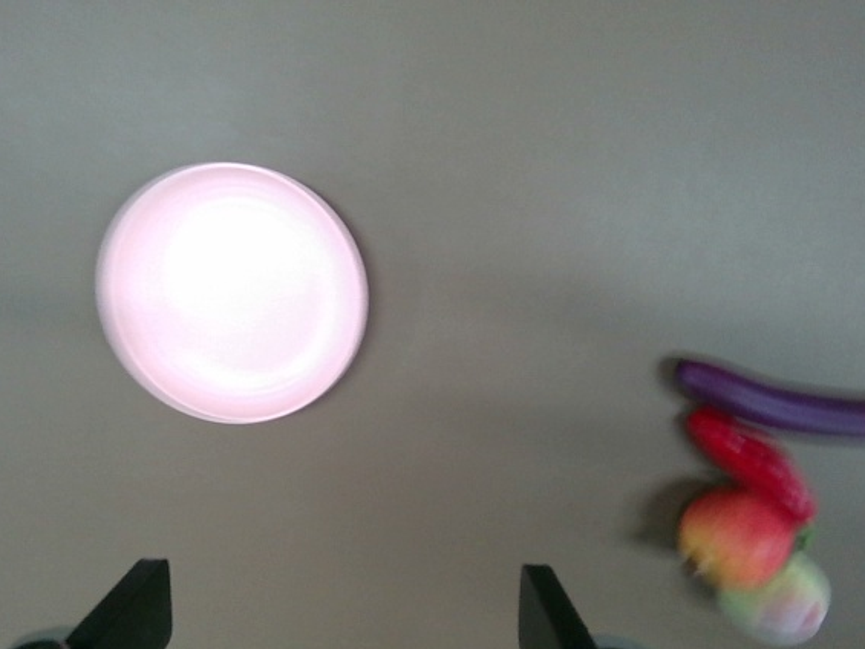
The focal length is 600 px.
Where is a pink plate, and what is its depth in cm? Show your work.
Position in the image: (233, 286)
Edge pixels: (98, 293), (366, 293)
Size in the image = 366 − 98 = 268 px
Physical size ≈ 20.7 cm
Distance from the camera = focal length × physical size / size in the image = 600 × 20.7 / 268 = 46.3 cm
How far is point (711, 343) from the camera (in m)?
0.484
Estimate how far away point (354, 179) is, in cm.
44.7
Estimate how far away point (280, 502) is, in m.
0.520
